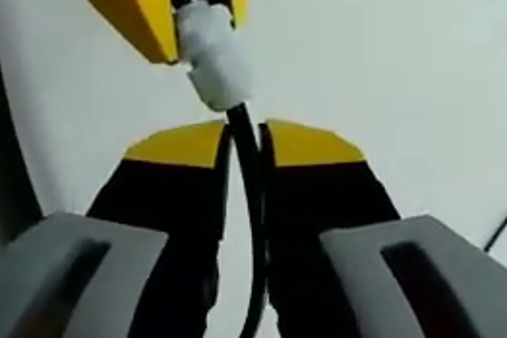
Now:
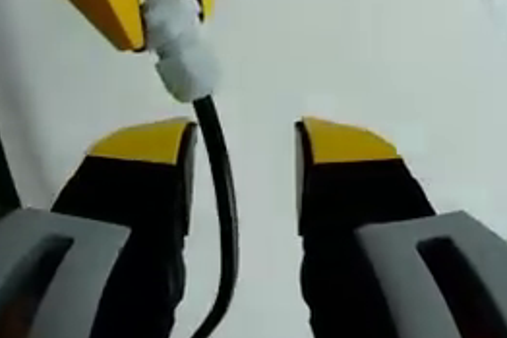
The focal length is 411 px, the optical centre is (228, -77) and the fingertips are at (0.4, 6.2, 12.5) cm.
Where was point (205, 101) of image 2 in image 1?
[239, 109]
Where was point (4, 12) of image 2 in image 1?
[18, 7]
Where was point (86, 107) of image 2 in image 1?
[99, 106]
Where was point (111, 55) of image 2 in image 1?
[138, 62]
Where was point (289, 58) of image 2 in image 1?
[300, 60]
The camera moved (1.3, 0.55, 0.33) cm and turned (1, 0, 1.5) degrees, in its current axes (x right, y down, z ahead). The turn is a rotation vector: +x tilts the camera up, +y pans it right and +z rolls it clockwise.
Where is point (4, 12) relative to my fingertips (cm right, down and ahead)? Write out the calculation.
Match in image 1: (18, 7)
Lens distortion: too large to triangulate
Depth by eye ≈ 28.2 cm
Right of the camera ≈ -17.5 cm
Down from the camera ≈ 7.0 cm
From the fingertips = (right, down, depth) - fingertips = (-17.5, 7.0, 28.2) - (0.4, 6.2, 12.5) = (-17.9, 0.8, 15.7) cm
Would closing now pinch that exact spot? no
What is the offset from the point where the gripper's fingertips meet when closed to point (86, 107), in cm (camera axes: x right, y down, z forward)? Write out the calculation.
Match in image 1: (99, 106)
Lens distortion: too large to triangulate
Depth by eye ≈ 25.9 cm
Right of the camera ≈ -10.2 cm
Down from the camera ≈ 13.1 cm
From the fingertips = (right, down, depth) - fingertips = (-10.2, 13.1, 25.9) - (0.4, 6.2, 12.5) = (-10.6, 6.9, 13.4) cm
Would closing now pinch that exact spot? no
